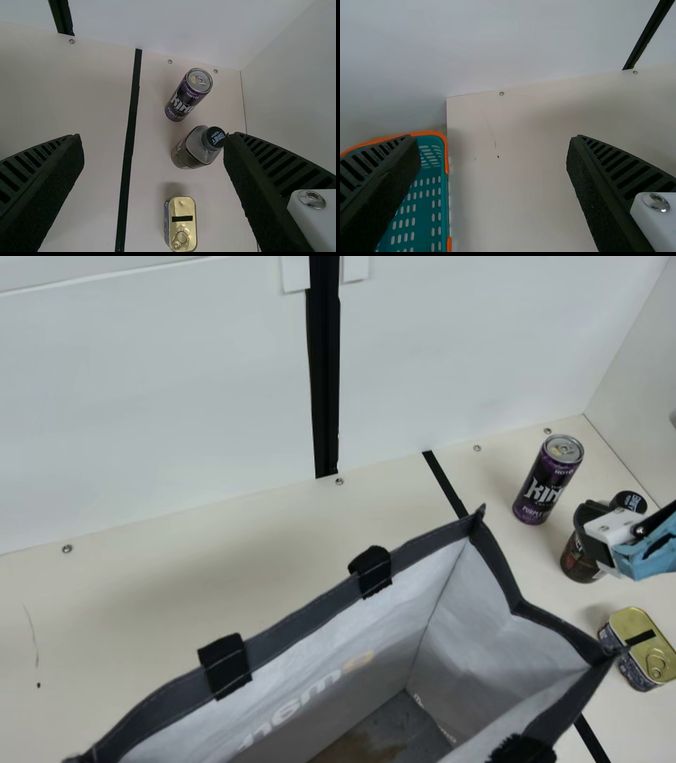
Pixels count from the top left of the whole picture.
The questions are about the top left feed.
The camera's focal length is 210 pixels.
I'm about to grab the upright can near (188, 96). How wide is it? 5.4 cm
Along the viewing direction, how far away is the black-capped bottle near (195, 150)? 36.9 cm
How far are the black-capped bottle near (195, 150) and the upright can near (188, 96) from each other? 10.7 cm
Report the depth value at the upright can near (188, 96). 40.1 cm
